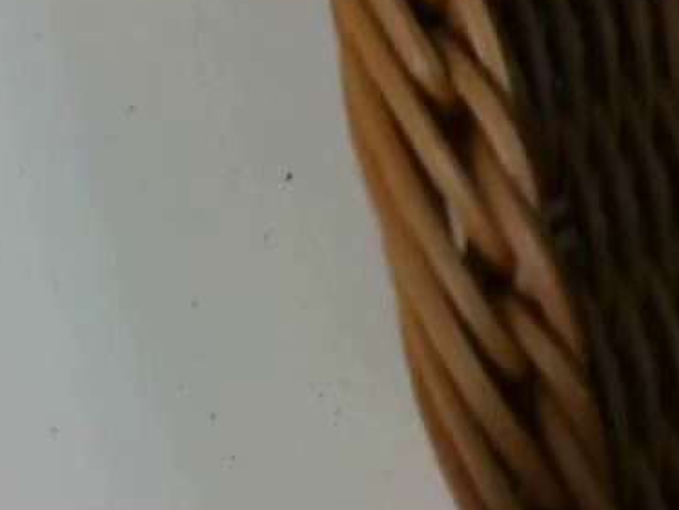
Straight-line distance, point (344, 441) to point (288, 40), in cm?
6.2 cm
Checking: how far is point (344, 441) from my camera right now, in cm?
17.0 cm
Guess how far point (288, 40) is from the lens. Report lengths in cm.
17.4 cm
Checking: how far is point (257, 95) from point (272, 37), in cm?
0.9 cm
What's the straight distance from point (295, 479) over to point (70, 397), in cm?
3.6 cm
